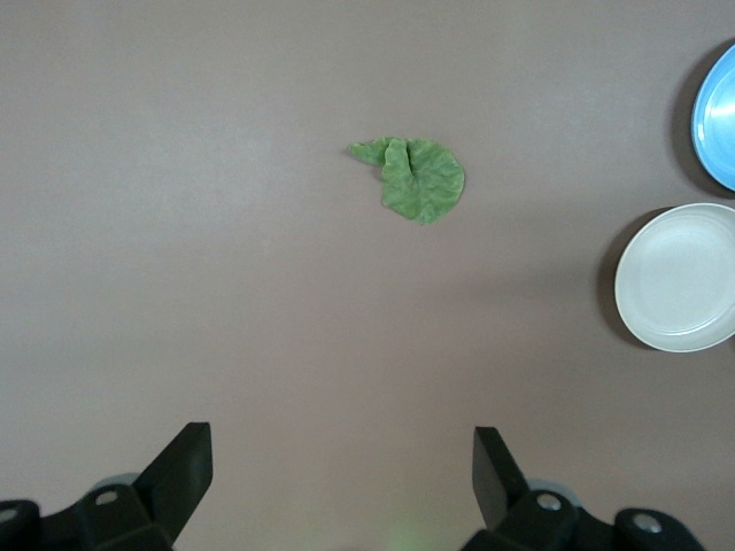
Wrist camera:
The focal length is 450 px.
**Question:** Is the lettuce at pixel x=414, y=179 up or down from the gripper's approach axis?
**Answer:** up

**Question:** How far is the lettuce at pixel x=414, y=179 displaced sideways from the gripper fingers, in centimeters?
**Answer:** 6 cm right

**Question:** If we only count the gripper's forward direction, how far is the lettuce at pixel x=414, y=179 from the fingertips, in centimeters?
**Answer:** 42 cm

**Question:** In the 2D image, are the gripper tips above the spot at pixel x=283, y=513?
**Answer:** yes

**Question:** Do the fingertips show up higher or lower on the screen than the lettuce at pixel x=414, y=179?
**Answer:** lower

